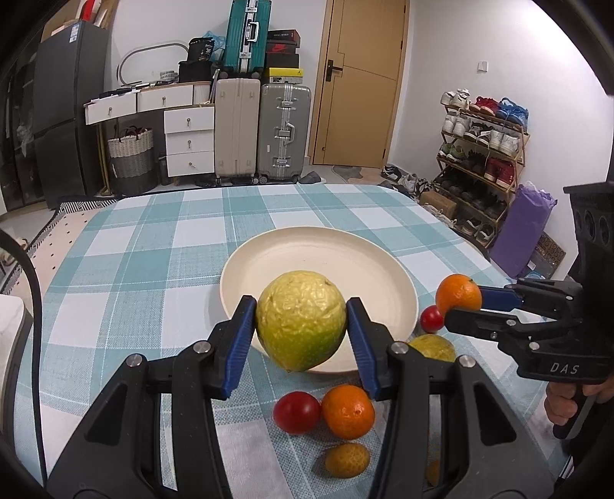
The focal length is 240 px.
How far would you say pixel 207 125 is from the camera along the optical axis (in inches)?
51.84

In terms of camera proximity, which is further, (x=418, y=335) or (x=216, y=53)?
(x=216, y=53)

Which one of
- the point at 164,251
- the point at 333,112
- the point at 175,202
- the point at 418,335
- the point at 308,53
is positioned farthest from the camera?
the point at 333,112

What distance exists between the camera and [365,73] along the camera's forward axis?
1796mm

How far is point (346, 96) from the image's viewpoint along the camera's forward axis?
190.6 centimetres

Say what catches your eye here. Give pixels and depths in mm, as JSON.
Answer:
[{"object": "cream plate", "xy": [292, 250], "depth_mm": 291}, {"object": "large yellow-green fruit", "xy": [300, 319], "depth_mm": 96}]

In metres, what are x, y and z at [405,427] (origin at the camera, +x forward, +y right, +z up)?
(0.041, 0.027, -0.048)

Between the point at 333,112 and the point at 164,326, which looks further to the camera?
the point at 333,112

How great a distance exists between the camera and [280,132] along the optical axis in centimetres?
146.9

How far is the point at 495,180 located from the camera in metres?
1.093

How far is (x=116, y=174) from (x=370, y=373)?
1871 millimetres

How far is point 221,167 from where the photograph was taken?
1.522m

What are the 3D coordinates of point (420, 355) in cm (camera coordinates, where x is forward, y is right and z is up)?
(7.0, 4.4, -4.2)

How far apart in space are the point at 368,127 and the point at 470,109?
3.848 feet

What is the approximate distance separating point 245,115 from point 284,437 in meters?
1.604

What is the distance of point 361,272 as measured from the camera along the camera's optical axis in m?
0.274

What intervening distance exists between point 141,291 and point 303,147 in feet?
5.155

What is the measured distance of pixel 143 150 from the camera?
124.2 cm
